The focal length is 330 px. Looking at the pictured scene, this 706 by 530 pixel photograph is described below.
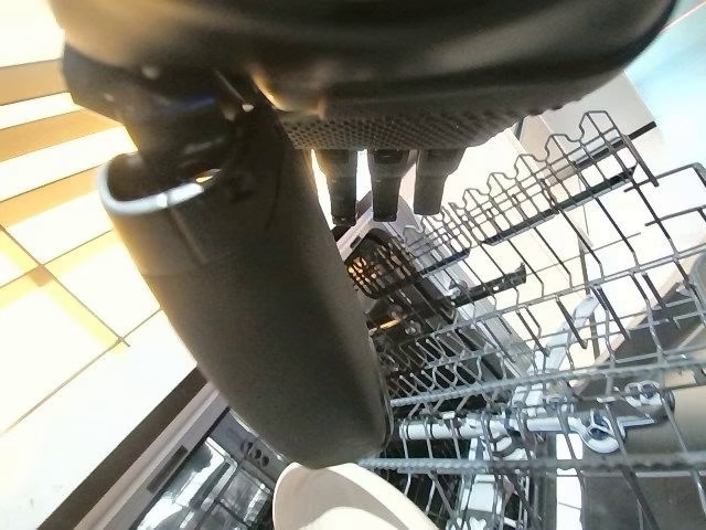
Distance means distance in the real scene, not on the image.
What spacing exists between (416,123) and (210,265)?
5.0 cm

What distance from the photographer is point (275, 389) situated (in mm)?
68

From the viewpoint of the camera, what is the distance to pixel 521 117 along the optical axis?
6.0 cm

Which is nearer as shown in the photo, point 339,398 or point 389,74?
point 389,74

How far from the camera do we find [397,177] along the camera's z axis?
143mm

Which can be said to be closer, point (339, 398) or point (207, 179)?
point (207, 179)

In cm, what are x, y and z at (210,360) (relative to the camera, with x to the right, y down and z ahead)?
(-2.7, 1.6, 6.3)

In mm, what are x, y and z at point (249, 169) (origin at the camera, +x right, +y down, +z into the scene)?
(-15, -16, 50)

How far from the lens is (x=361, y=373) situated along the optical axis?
0.079 metres

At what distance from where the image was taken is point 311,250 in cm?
6.1

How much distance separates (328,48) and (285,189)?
0.021 metres

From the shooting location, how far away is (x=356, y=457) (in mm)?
94

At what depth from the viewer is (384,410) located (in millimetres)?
94

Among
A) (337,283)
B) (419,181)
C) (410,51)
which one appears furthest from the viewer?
(419,181)

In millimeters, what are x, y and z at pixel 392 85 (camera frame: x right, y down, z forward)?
(6, -27, 48)

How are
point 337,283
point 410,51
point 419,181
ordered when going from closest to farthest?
point 410,51, point 337,283, point 419,181

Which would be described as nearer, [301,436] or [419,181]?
[301,436]

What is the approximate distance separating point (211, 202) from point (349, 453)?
75mm

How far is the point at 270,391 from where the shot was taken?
68 mm

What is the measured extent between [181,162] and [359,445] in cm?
8.0

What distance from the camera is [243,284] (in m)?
0.055

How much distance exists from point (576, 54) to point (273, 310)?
58mm
